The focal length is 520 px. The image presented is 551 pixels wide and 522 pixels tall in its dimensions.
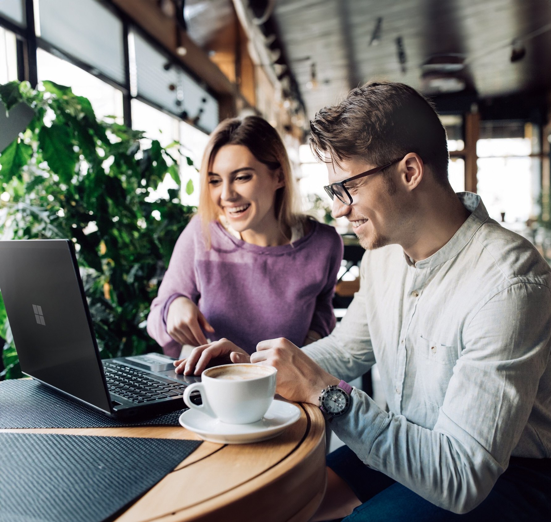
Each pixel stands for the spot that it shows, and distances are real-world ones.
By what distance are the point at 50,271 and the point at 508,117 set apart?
511 inches

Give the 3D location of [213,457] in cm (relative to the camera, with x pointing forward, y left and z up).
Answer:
(70, 8, -26)

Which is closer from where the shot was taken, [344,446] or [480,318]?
[480,318]

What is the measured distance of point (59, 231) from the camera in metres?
1.59

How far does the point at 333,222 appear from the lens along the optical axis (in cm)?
852

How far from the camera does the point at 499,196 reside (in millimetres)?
11773

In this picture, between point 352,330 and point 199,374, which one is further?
point 352,330

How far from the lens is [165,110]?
4836mm

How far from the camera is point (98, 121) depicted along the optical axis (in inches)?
73.6

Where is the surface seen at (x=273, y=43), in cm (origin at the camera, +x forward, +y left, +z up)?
(707, 3, 295)

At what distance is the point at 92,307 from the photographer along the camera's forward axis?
1.83m

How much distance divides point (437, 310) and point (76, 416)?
0.70 metres

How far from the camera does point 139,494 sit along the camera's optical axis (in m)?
0.60

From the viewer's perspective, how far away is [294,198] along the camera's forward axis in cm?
186

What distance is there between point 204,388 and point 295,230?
1.08 metres

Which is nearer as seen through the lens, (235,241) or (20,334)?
(20,334)

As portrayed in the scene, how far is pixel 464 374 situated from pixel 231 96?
20.2ft

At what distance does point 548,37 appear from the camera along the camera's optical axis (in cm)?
750

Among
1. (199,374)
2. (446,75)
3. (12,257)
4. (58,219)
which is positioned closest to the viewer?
(12,257)

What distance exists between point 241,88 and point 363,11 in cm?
200

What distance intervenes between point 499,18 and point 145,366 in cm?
701

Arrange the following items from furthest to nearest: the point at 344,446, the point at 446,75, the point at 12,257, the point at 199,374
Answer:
the point at 446,75 > the point at 344,446 > the point at 199,374 > the point at 12,257

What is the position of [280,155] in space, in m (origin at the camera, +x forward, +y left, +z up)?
(1.81, -0.02, 0.37)
